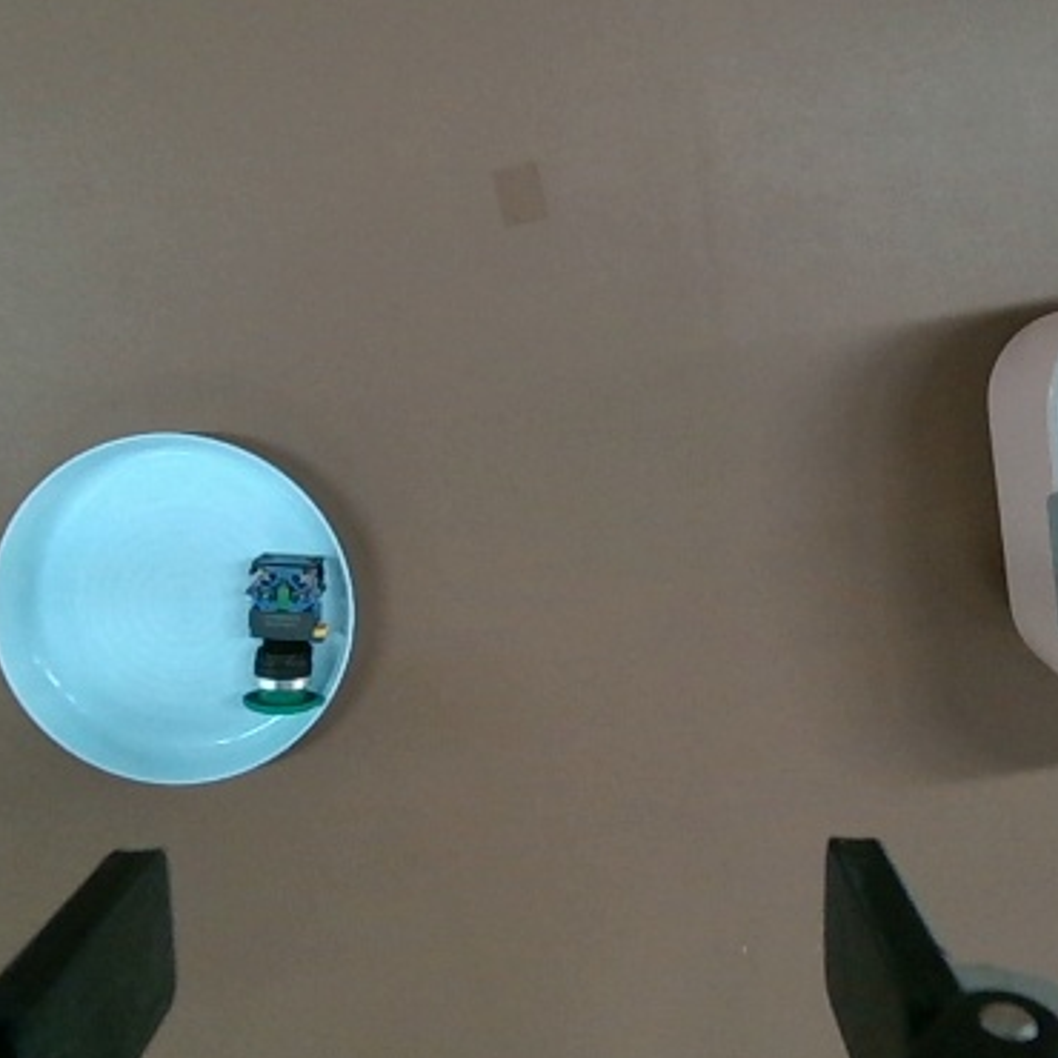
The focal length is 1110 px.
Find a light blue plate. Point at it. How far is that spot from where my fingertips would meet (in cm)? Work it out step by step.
Where the fingertips would meet: at (505, 863), depth: about 16.4 cm
Light blue plate: at (118, 604), depth: about 58.1 cm
Forward = object depth - fingertip depth = 58.1 - 16.4 = 41.7 cm
Right of the fingertips: about -23.0 cm
Down from the fingertips: about 2.2 cm
Straight-line distance = sqrt(forward^2 + right^2 + down^2) = sqrt(41.7^2 + (-23.0)^2 + 2.2^2) = 47.7 cm
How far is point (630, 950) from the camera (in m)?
0.616
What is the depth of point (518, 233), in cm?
57.3
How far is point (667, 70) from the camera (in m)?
0.568
